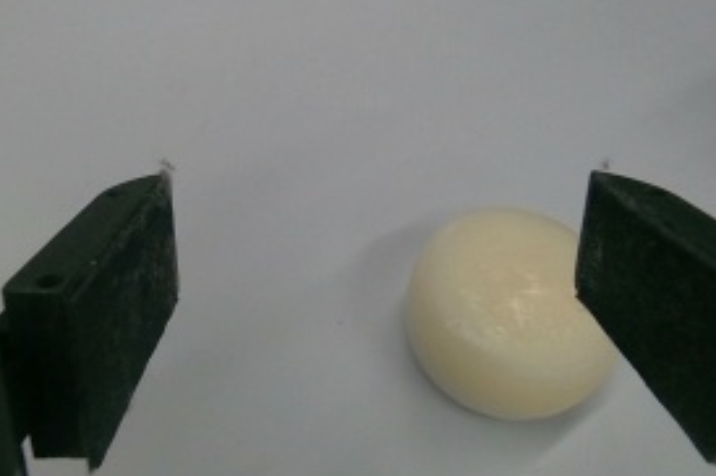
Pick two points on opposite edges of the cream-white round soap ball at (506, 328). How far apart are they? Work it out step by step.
True span ≈ 6.4 cm
Endpoints: (467, 215), (537, 418)
Span in the image = √((537 − 467)² + (418 − 215)²) = 215 px
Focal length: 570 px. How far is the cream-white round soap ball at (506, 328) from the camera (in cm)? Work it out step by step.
Depth = focal length × true span / span in the image = 570 × 6.4 / 215 = 17.0 cm
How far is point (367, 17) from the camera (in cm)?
32.3
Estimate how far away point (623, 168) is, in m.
0.256
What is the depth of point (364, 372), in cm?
18.8
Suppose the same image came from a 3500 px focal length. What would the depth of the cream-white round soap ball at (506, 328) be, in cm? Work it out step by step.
Depth = focal length × true span / span in the image = 3500 × 6.4 / 215 = 104.2 cm
